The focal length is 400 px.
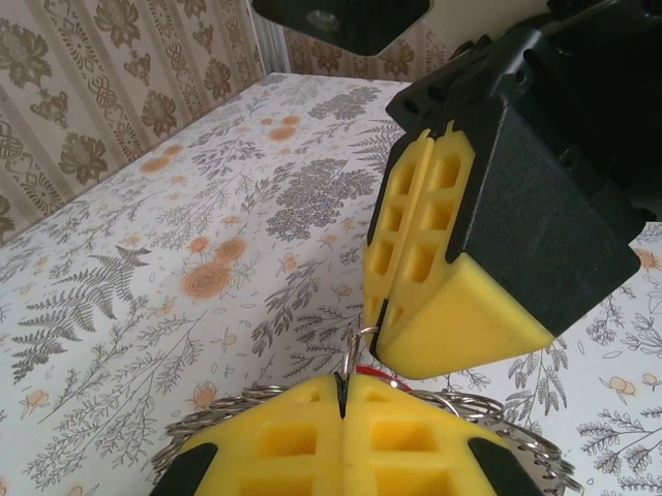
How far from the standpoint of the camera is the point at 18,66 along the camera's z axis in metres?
0.463

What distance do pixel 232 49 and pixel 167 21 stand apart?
0.142m

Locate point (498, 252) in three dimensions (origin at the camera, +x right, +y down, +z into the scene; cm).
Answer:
(3.6, 0.1, 8.8)

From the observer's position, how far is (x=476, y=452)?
0.197ft

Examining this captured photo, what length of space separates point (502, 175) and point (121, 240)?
43.9cm

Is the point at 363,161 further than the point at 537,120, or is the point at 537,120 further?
the point at 363,161

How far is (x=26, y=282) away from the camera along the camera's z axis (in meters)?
0.403

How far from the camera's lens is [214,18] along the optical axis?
26.82 inches

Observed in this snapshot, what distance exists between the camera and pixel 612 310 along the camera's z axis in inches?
11.56

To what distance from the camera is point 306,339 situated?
0.310 m

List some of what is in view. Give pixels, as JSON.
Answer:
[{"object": "keyring", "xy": [215, 414]}]

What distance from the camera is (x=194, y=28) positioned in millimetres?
654

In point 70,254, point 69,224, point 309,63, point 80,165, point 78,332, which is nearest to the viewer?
point 78,332

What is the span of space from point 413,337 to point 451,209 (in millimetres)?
33

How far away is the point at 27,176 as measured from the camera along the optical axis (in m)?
0.497

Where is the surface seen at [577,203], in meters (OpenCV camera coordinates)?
(0.057, -0.011, 0.093)

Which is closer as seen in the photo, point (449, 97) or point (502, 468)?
point (502, 468)

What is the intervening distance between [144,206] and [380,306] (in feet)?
1.465
